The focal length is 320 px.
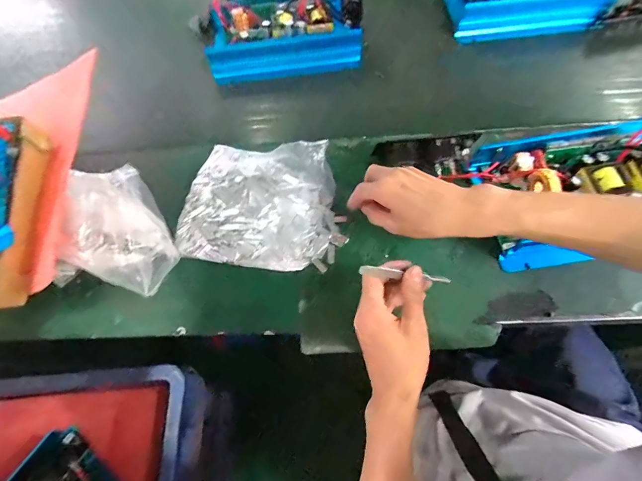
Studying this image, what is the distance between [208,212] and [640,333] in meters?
0.57

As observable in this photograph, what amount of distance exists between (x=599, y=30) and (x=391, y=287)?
631 mm

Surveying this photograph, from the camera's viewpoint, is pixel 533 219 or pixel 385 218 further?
pixel 385 218

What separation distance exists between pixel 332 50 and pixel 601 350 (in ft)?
1.99

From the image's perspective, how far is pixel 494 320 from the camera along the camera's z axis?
0.38 metres

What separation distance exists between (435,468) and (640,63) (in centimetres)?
67.7

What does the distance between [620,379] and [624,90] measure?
42.2cm

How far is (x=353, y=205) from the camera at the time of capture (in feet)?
1.33

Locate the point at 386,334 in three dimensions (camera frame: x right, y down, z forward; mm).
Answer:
(63, 90, 308)

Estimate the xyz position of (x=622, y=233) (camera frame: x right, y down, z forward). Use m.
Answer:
(0.253, -0.006, 0.269)

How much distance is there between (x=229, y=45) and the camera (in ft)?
1.82

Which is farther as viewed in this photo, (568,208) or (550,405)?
(550,405)

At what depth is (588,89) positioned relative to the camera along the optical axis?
597 mm

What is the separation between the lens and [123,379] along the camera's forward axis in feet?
1.61

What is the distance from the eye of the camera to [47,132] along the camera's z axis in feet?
1.33

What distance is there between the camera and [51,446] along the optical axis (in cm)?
43.4

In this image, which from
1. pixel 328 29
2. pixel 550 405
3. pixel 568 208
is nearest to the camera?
pixel 568 208

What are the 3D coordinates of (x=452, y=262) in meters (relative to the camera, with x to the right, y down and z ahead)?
(0.167, 0.028, 0.404)

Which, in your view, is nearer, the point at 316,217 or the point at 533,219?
the point at 533,219

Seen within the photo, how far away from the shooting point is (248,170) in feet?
1.53

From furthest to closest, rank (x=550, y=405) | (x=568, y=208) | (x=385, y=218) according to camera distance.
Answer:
(x=550, y=405) > (x=385, y=218) > (x=568, y=208)

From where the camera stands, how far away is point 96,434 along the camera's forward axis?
624 mm

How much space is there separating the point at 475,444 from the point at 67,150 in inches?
23.44
